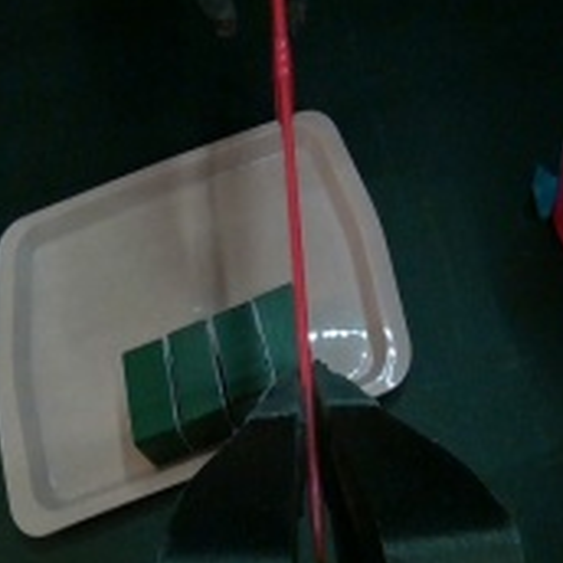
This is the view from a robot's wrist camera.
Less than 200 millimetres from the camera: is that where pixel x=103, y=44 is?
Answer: No
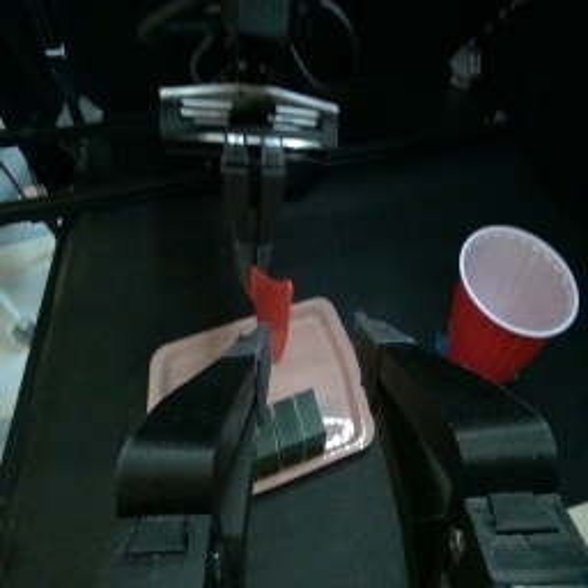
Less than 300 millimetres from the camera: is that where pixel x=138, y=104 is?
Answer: No
